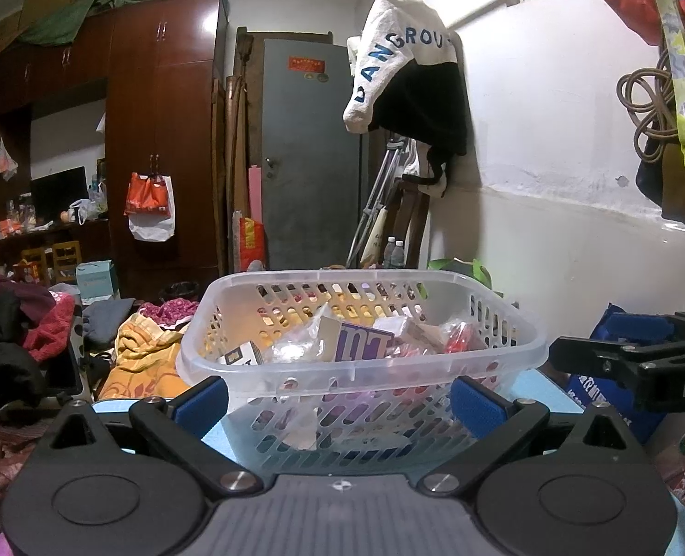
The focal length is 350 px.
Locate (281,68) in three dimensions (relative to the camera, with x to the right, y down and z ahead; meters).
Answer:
(-0.455, -1.593, 2.230)

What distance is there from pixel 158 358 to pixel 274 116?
6.737ft

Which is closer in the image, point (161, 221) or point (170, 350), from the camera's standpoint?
point (170, 350)

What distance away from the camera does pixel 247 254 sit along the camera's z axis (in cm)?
245.6

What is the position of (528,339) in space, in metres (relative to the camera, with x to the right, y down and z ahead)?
(0.162, 0.051, 0.265)

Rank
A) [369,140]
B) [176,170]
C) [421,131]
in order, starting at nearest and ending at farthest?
[421,131]
[176,170]
[369,140]

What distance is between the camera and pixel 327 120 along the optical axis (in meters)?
2.445

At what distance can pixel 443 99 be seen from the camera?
1142mm

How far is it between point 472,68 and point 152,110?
1921 millimetres

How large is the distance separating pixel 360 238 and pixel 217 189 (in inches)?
42.17

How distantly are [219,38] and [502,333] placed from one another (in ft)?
8.552

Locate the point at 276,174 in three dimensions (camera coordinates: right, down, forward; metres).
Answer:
(-0.493, -0.787, 2.481)

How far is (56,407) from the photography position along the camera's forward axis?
58.4 centimetres

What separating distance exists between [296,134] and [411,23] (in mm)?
1521

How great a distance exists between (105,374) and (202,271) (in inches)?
57.78

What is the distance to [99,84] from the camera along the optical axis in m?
1.714

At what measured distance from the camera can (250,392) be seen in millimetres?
193

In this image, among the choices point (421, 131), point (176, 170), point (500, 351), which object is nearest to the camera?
point (500, 351)

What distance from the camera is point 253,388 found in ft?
0.633

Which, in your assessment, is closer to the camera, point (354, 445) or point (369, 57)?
point (354, 445)

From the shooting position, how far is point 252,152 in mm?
2468

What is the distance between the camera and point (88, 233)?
1.966m

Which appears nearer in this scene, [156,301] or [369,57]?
[369,57]
